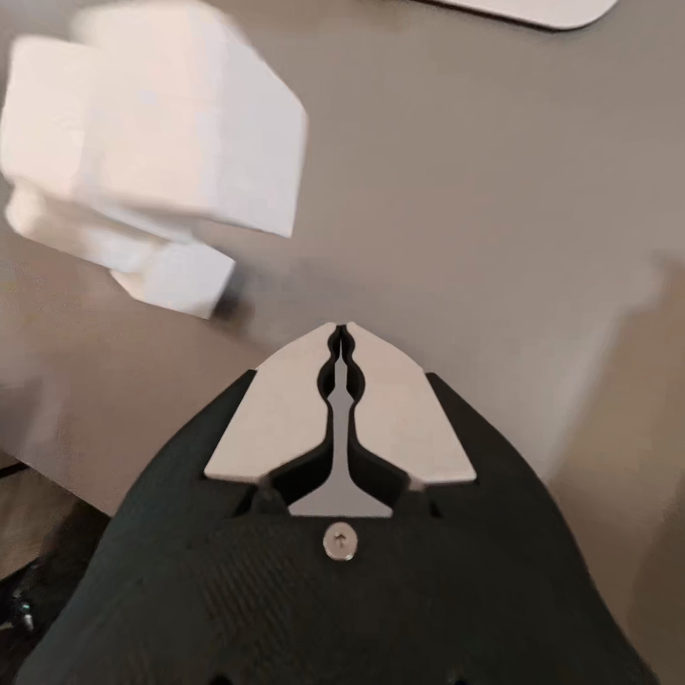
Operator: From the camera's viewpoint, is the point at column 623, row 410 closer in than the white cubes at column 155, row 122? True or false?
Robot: False
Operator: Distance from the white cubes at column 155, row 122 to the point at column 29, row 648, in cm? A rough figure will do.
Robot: About 44 centimeters
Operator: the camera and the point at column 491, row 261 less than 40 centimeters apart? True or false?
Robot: True
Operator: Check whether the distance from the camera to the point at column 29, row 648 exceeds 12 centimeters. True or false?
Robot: True
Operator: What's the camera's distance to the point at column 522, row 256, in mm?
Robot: About 194 millimeters
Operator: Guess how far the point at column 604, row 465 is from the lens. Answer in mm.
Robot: About 186 millimeters
